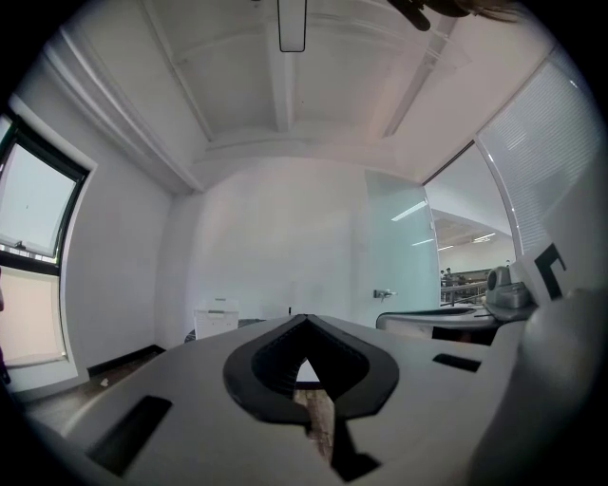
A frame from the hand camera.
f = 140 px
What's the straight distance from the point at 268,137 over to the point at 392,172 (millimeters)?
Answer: 1738 millimeters
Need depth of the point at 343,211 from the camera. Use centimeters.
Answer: 140.2 centimeters
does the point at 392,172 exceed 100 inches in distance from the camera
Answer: no
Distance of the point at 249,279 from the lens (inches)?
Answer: 49.0 inches
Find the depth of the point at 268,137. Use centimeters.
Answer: 174.7 centimeters
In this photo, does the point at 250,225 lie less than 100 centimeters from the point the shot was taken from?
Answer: no
